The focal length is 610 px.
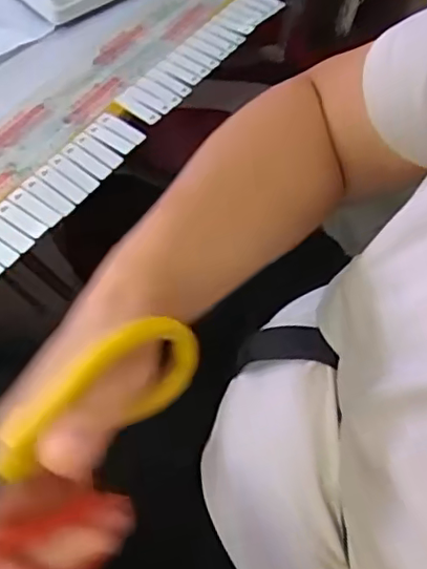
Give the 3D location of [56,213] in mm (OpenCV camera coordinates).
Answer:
(-131, -59, 500)

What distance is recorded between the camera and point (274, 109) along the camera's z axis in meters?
0.40

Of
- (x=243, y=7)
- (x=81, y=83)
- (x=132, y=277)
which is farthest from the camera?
(x=243, y=7)

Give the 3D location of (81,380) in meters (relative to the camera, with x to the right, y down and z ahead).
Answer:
(-0.050, 0.036, 0.229)

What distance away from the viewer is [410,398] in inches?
11.54

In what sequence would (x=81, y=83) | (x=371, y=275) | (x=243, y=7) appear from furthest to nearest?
(x=243, y=7)
(x=81, y=83)
(x=371, y=275)

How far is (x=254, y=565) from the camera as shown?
0.44 metres

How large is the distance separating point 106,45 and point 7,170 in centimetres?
18.9

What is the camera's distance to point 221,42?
63.2cm

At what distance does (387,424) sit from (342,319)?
0.276ft

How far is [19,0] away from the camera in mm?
616

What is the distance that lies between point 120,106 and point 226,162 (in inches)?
9.07

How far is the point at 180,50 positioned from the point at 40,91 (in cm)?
15.4

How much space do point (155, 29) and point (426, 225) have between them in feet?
1.47

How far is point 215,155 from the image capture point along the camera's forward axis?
1.255 feet

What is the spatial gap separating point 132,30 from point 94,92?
106mm

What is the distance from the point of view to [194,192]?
14.47 inches

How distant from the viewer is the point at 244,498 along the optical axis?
453 mm

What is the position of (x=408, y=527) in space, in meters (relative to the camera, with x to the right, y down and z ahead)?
(0.083, 0.104, 0.280)

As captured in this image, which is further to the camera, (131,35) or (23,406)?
(131,35)

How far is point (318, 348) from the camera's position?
40.6 cm

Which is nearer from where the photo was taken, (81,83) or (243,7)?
(81,83)

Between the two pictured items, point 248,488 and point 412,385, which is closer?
point 412,385
